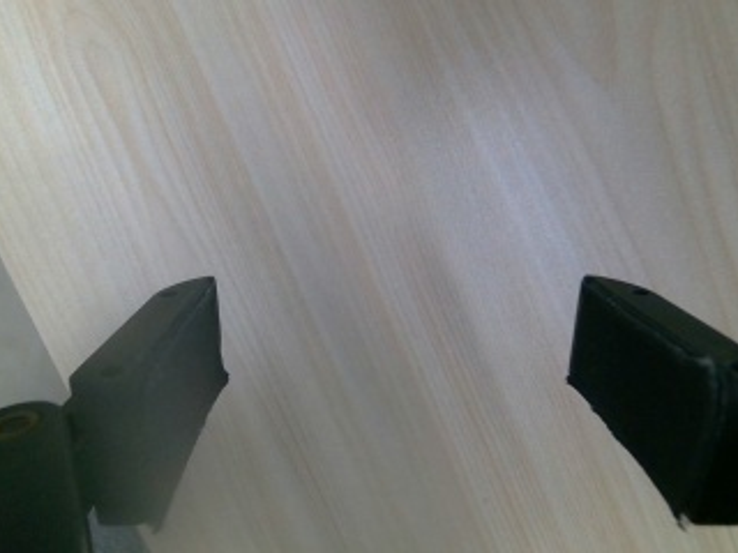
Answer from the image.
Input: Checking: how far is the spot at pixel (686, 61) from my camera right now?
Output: 0.176 meters
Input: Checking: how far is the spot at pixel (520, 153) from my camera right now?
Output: 0.183 meters
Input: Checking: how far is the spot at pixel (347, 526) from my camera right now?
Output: 0.208 meters
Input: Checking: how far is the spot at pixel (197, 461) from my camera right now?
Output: 0.207 meters
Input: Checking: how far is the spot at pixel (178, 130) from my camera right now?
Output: 0.187 meters
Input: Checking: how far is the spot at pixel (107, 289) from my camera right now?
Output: 0.198 meters
